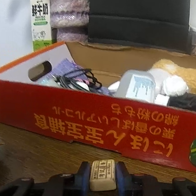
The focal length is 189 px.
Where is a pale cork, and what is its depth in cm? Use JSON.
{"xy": [103, 175], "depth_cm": 14.6}
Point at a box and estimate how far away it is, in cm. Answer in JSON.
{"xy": [102, 126], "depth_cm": 18.2}
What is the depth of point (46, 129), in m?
0.21
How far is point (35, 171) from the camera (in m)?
0.18
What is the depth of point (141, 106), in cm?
15.5
